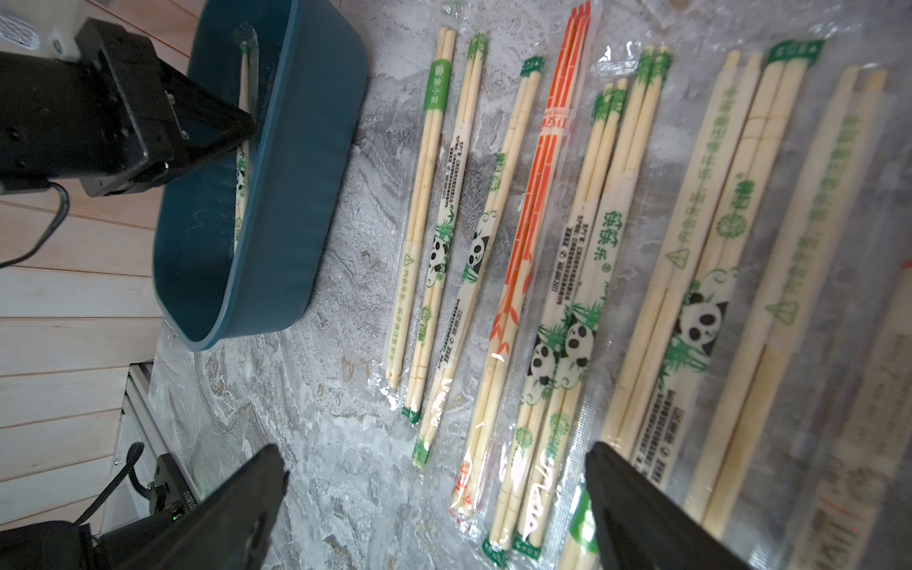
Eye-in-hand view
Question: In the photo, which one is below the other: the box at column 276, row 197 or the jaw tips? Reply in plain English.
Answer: The jaw tips appear below the box at column 276, row 197 in the photo.

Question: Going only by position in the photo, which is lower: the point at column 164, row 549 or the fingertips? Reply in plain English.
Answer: The point at column 164, row 549 is lower in the photo.

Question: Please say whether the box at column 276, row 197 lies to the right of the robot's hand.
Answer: no

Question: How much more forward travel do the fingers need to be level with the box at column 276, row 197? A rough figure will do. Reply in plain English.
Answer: The box at column 276, row 197 lies ahead of the gripper tips, along the gripper axis, by 13 cm.

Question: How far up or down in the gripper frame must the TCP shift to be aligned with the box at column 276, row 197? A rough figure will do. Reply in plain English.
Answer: Measured in the wrist cam image, the box at column 276, row 197's vertical distance from the end effector's aim line is 4 cm up.

